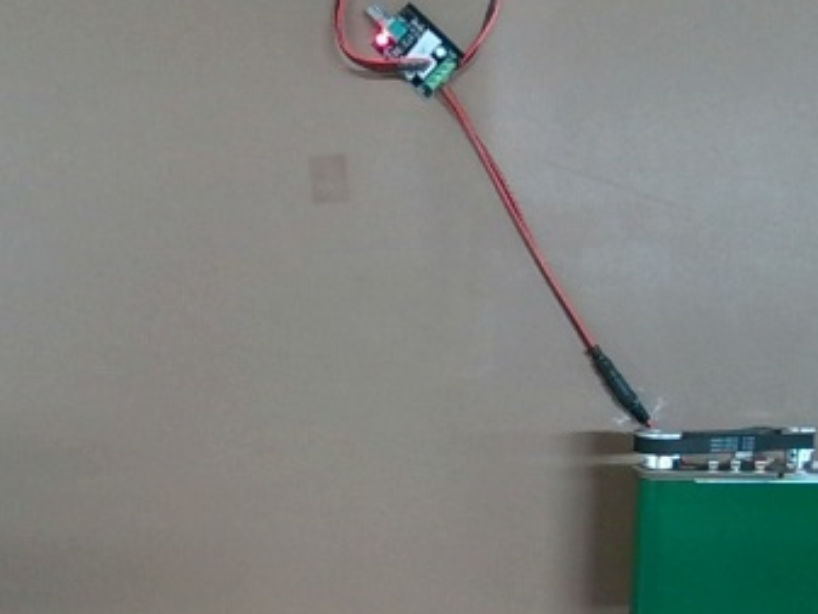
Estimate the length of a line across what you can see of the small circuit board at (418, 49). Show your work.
True span: about 6.5 cm
Endpoints: (373, 4), (447, 78)
Span in pixels = sqrt((447 - 373)^2 + (78 - 4)^2) = 105 px
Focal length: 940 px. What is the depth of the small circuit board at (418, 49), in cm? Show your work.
Distance from the camera = focal length * true span / span in pixels = 940 * 6.5 / 105 = 58.2 cm
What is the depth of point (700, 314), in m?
0.609
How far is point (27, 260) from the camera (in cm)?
59.2
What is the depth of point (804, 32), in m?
0.595
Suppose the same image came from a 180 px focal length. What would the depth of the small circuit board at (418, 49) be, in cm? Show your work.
Distance from the camera = focal length * true span / span in pixels = 180 * 6.5 / 105 = 11.1 cm
